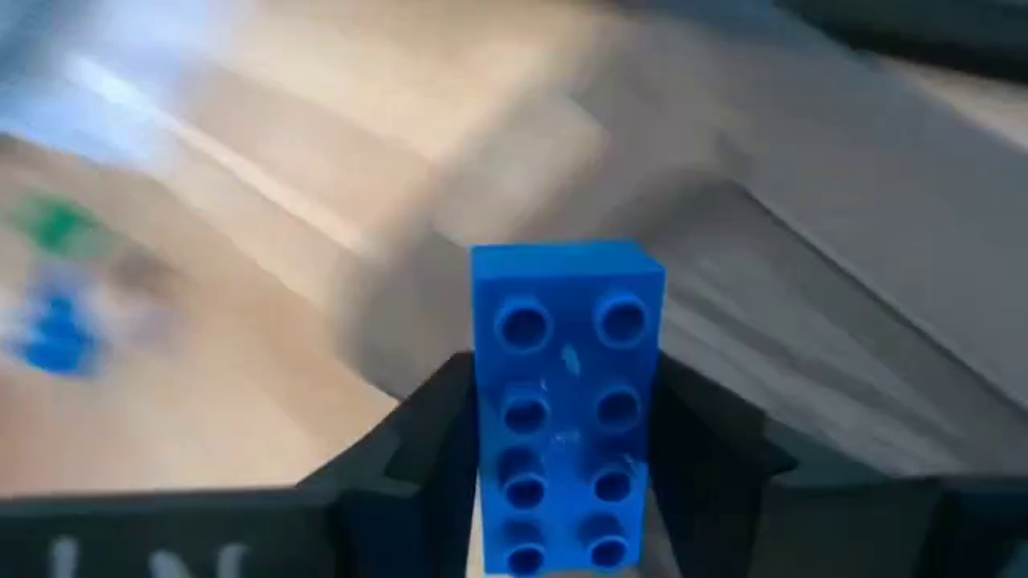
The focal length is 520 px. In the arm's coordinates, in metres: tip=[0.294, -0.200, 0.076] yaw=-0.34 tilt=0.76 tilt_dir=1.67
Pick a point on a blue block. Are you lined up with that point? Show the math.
Blue block: pixel (566, 402)
Going straight down, the gripper lands at: (560, 372)
Gap right in the picture: about 0.006 m
Gap up in the picture: about -0.007 m
Picture right, in the arm's axes = (cos(yaw), sin(yaw)) = (cos(-0.34), sin(-0.34)) = (0.943, -0.333)
Picture up, in the arm's axes = (-sin(yaw), cos(yaw)) = (0.333, 0.943)
Move = gap right * picture right + gap up * picture up = 0.006 * (0.943, -0.333) + (-0.007) * (0.333, 0.943) = (0.003, -0.009) m
New position = tip + move = (0.294, -0.200) + (0.003, -0.009) = (0.297, -0.209) m
Length of the move = sqrt(0.003^2 + (-0.009)^2) = 0.009 m
Lined up (within 0.02 m)? 0.009 < 0.02, so yes
